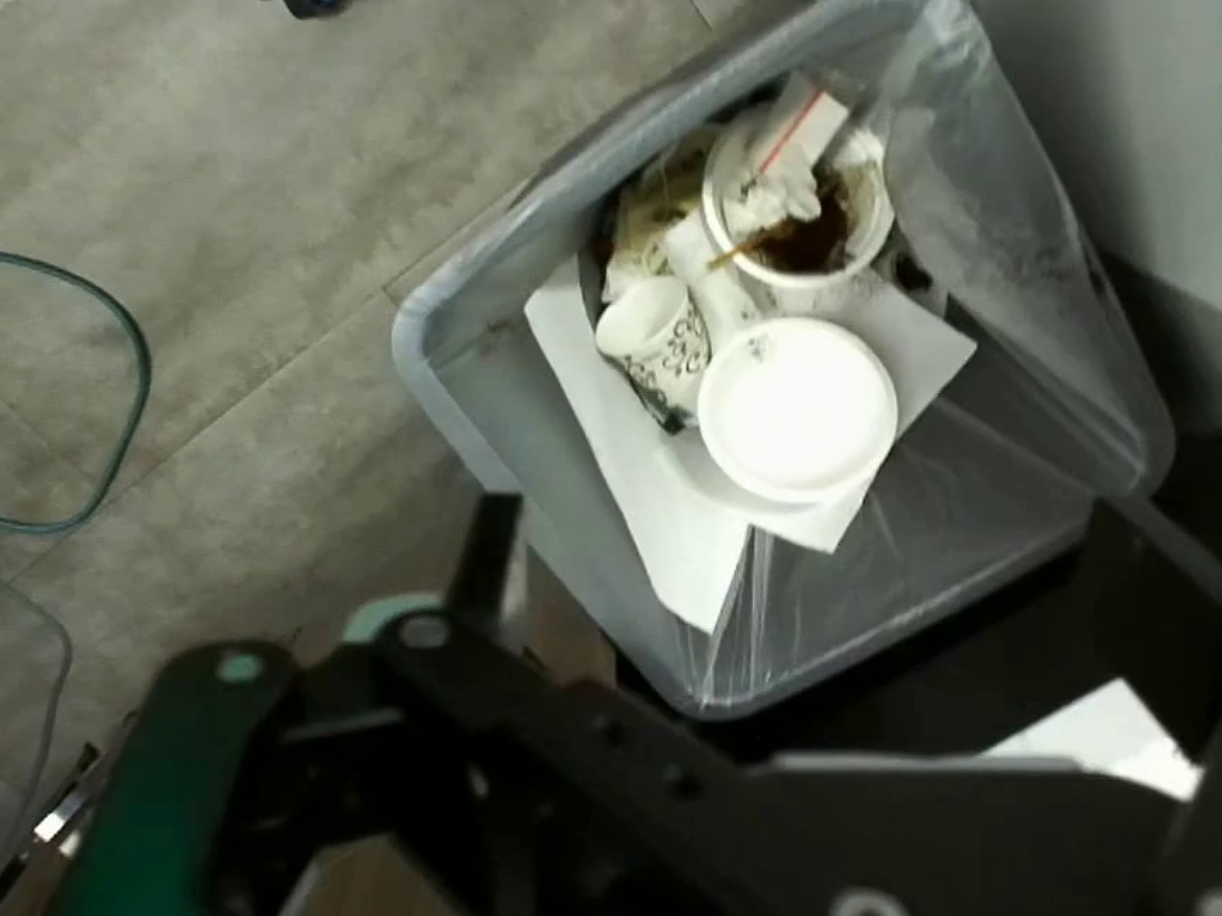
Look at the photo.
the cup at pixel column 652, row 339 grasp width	0.099 meters.
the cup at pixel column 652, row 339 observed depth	0.851 meters.
